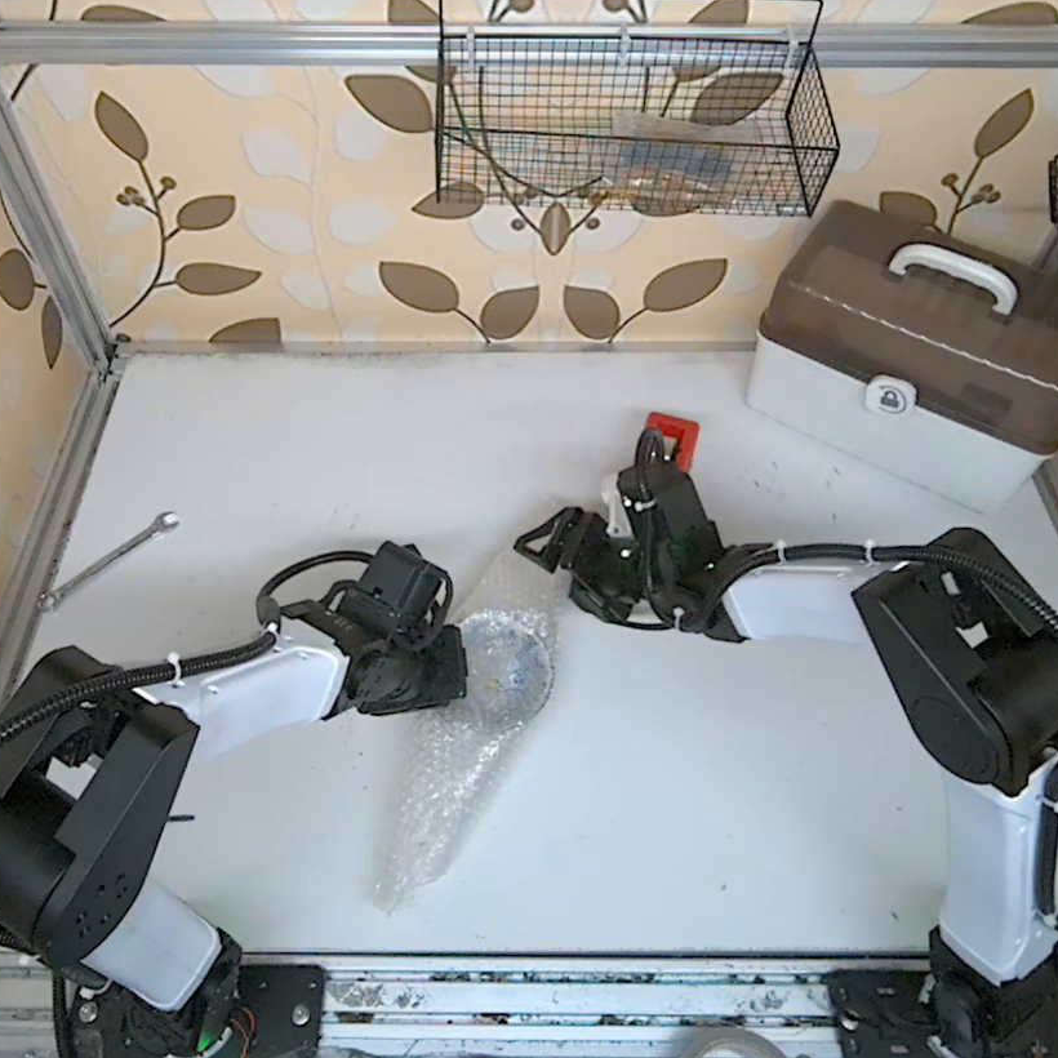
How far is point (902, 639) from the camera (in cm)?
53.9
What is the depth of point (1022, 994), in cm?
63.4
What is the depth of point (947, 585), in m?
0.597
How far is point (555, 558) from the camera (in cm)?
89.5
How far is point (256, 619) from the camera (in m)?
0.656
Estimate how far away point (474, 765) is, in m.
0.822
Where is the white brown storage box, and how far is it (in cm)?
(948, 363), 93.1 cm
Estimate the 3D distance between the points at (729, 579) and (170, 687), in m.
0.411
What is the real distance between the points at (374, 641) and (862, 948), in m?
0.492
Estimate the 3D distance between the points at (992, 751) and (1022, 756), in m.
0.023
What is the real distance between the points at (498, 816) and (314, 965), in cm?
19.3
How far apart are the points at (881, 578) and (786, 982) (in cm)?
40.9
